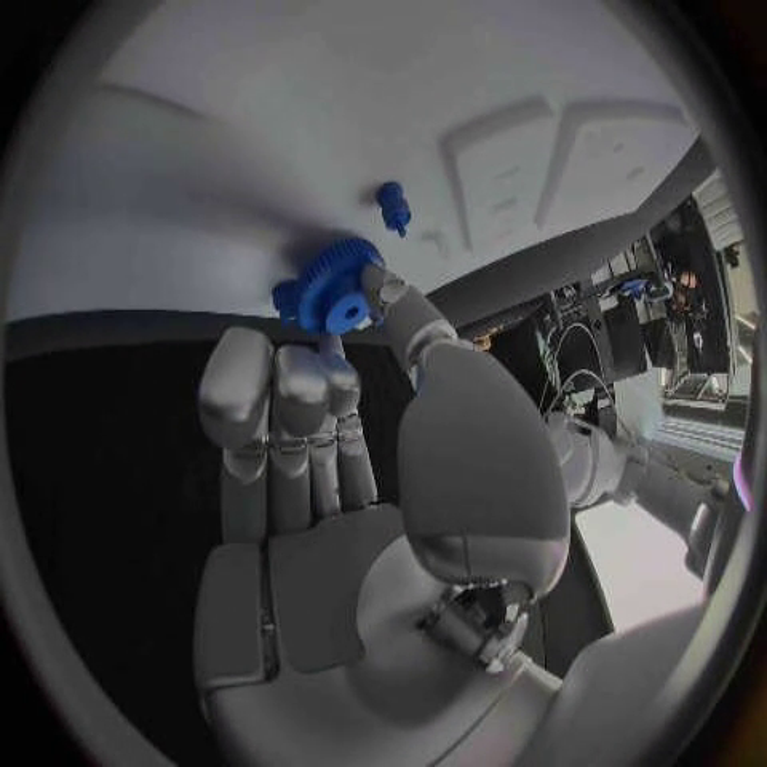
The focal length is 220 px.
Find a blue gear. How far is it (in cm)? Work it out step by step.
Pixel: (328, 296)
Edges: (312, 261), (358, 324)
Size in pixels = √((358 − 312)² + (324 − 261)²) = 78 px
Real size ≈ 4.3 cm
Depth = focal length × real size ÷ size in pixels = 220 × 4.3 ÷ 78 = 12.1 cm
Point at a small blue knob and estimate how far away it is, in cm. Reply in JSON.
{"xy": [390, 195], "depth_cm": 8.6}
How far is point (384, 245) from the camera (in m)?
0.134
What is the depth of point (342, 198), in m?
0.088
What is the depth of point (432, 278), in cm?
21.1
